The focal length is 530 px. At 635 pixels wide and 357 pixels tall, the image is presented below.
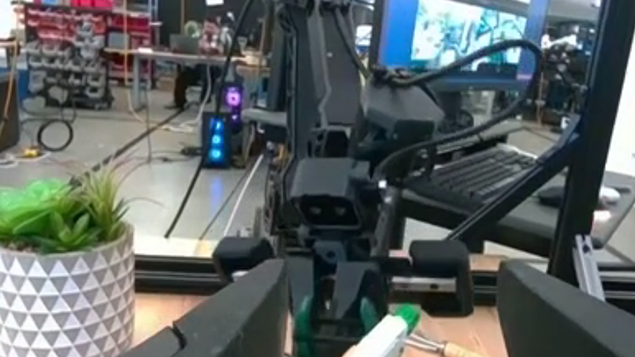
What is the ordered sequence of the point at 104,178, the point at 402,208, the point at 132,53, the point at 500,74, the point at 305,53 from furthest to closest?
1. the point at 132,53
2. the point at 500,74
3. the point at 402,208
4. the point at 305,53
5. the point at 104,178

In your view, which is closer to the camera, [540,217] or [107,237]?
[107,237]

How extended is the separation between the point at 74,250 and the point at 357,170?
0.285 meters

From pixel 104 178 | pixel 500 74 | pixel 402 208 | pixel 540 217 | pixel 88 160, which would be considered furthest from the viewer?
pixel 88 160

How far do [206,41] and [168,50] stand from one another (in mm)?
394

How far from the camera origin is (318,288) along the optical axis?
1.193ft

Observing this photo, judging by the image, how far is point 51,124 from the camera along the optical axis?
477.0 cm

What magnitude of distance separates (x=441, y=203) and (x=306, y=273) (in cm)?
58.8

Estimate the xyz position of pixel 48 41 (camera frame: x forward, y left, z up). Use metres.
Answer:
(5.164, 2.526, 1.285)

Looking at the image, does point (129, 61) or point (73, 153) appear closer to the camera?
point (73, 153)

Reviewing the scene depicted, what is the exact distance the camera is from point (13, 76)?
4.155 metres

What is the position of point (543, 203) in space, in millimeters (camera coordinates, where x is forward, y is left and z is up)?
(933, -407, -44)

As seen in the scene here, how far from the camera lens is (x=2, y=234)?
48.0cm

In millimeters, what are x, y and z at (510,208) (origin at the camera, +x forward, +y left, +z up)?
(664, -247, -38)

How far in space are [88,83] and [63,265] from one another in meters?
5.348

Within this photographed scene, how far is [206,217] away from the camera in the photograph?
10.725 feet

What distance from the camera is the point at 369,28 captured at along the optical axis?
938 millimetres

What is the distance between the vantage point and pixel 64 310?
0.480 metres

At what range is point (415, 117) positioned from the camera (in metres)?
0.400

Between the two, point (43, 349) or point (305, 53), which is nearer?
point (43, 349)

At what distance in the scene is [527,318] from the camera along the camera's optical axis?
0.090m

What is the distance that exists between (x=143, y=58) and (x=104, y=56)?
14.65 inches

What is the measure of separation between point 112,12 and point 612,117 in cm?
538.0
